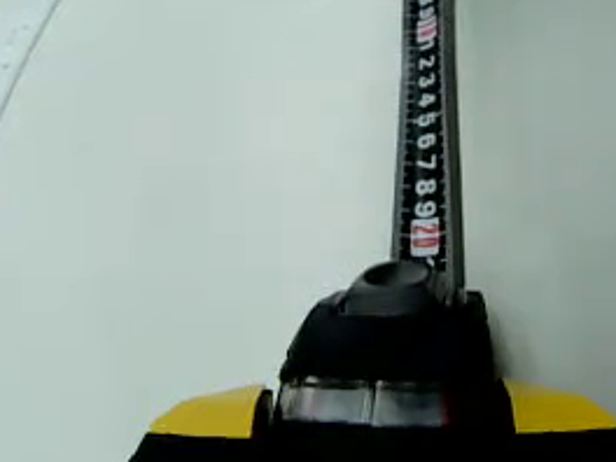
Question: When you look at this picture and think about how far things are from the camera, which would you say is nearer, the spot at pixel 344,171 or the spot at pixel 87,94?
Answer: the spot at pixel 344,171

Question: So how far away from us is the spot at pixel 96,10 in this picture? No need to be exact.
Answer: 12 in

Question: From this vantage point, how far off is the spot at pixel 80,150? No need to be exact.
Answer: 10 in

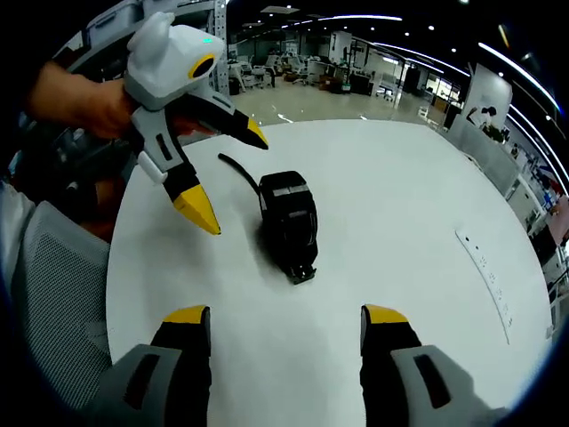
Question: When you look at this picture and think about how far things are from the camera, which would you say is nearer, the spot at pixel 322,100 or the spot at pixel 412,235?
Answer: the spot at pixel 412,235

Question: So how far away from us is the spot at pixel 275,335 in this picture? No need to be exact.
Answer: 6 in

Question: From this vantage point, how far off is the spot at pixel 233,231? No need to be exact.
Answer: 9 in

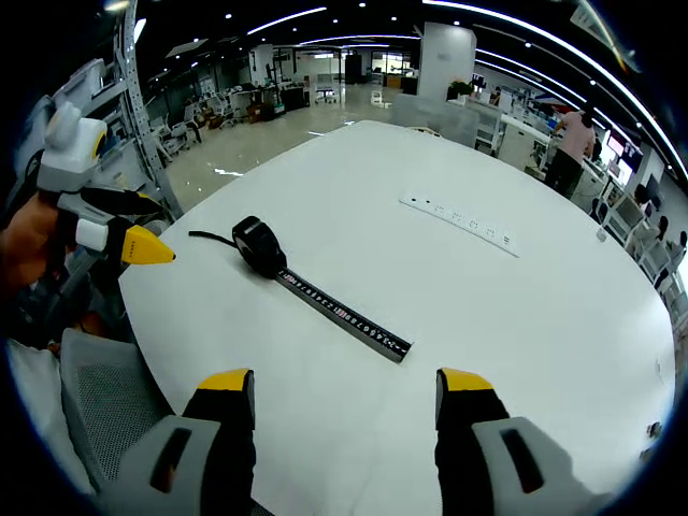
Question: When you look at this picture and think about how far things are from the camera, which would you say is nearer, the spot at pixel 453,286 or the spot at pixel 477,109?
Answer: the spot at pixel 453,286

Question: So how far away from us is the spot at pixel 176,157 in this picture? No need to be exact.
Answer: 118 in

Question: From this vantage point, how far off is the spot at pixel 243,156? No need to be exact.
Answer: 101 in

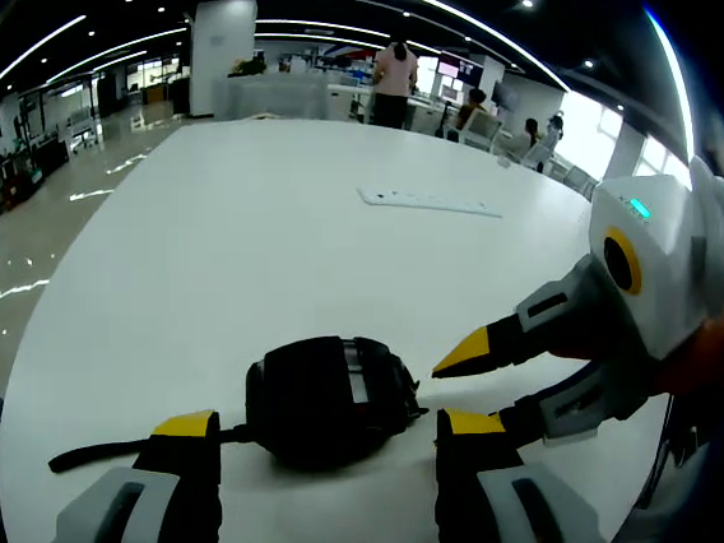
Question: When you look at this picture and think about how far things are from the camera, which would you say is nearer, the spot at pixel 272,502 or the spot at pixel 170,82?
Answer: the spot at pixel 272,502

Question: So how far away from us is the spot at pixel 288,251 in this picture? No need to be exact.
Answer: 11 in

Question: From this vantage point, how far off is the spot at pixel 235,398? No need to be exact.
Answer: 6 in

